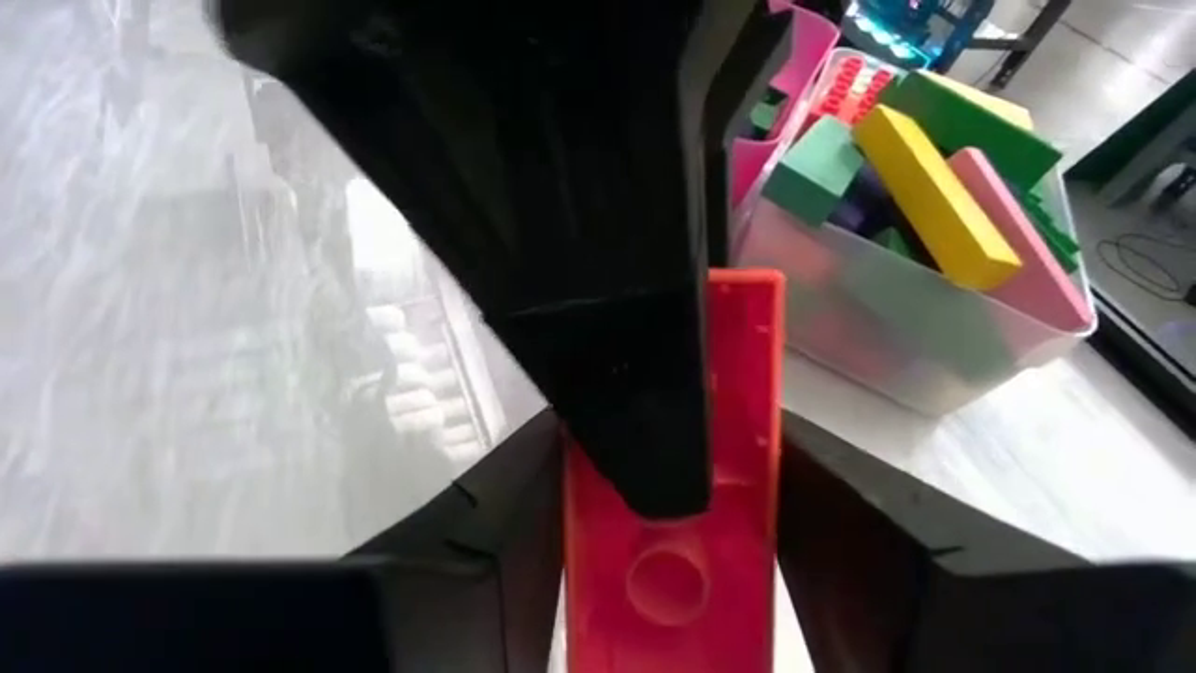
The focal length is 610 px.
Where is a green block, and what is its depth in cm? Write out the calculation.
Pixel: (815, 171)
Opposite edges: (788, 149), (845, 187)
Size in the image = sqrt((845 - 788)^2 + (187 - 149)^2) = 69 px
Real size: about 2.6 cm
Depth = focal length * real size / size in the image = 610 * 2.6 / 69 = 23.0 cm
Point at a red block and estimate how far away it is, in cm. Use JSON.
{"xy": [666, 578], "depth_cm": 9.1}
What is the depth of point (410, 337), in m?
0.23
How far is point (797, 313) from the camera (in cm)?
25.7
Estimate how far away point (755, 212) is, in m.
0.24
